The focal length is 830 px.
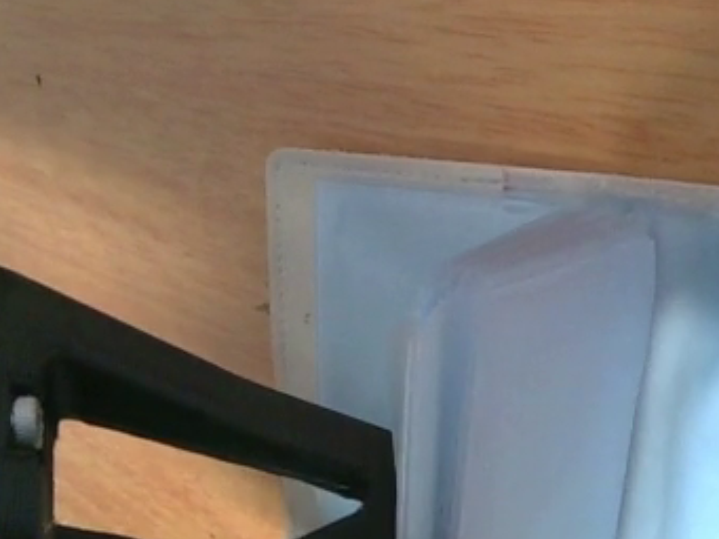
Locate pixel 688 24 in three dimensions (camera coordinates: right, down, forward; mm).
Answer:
(51, -38, 129)

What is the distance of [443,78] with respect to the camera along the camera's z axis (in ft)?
0.52

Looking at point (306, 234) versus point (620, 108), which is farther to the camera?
point (306, 234)

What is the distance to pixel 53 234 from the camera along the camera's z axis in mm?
256

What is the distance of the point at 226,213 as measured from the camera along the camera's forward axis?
0.20m

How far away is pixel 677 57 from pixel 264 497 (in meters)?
0.15

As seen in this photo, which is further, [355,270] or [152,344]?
[355,270]

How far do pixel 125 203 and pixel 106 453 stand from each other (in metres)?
0.08

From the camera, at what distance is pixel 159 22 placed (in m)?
0.21

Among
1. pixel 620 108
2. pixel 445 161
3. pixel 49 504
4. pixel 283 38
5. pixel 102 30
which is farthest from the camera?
pixel 102 30

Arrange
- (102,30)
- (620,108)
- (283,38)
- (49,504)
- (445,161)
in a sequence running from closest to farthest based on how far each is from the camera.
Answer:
(49,504) < (620,108) < (445,161) < (283,38) < (102,30)

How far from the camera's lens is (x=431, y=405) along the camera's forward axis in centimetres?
9.4

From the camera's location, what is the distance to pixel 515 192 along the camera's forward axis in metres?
0.15

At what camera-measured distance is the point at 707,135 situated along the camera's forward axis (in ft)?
0.43

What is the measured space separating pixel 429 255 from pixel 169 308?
89 mm

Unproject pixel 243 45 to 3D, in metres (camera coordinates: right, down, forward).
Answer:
(-0.026, -0.050, 0.192)

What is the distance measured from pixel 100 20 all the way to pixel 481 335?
167 mm

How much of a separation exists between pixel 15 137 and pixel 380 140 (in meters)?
0.14

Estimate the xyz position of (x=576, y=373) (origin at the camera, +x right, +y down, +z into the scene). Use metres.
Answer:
(0.032, 0.015, 0.118)

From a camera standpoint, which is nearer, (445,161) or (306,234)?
(445,161)

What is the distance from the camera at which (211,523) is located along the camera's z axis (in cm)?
23.1

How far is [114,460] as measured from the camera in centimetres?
25.7

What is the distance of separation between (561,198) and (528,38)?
0.03 meters
